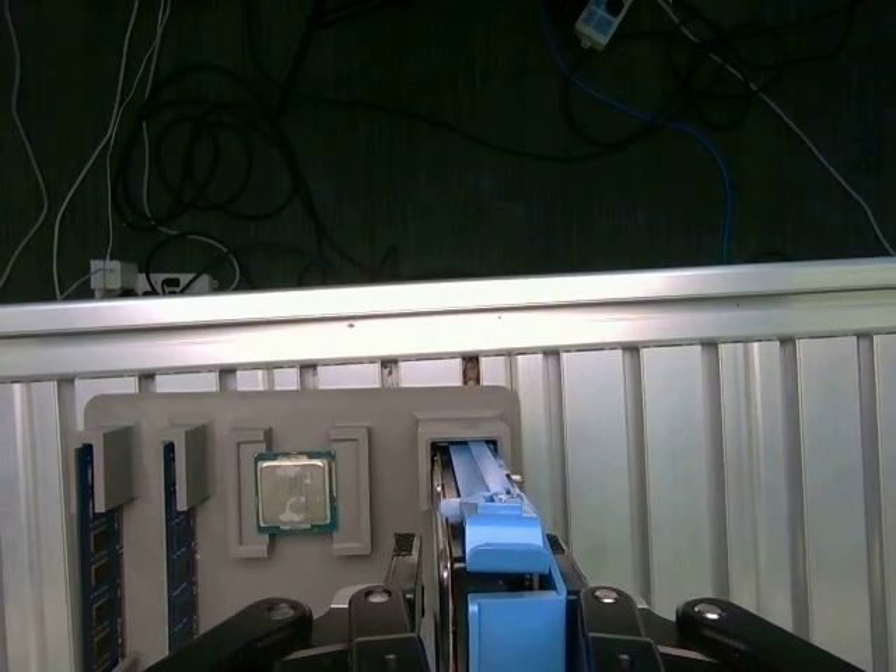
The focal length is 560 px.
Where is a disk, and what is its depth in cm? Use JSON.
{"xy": [504, 539], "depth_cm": 11.6}
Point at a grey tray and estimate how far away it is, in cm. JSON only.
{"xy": [378, 422], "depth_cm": 26.5}
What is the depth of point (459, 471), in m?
0.192
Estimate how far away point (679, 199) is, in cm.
111.2
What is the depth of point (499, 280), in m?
0.274
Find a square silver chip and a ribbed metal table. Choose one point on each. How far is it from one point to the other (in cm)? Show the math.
Square silver chip: at (293, 490), depth ≈ 25.3 cm
Ribbed metal table: at (699, 461), depth ≈ 27.6 cm
Offset across the image ≈ 19.7 cm
Depth offset = 27.6 - 25.3 = 2.3 cm
Straight-line distance = √(offset across the image² + depth offset²) = √(19.7² + 2.3²) = 19.8 cm
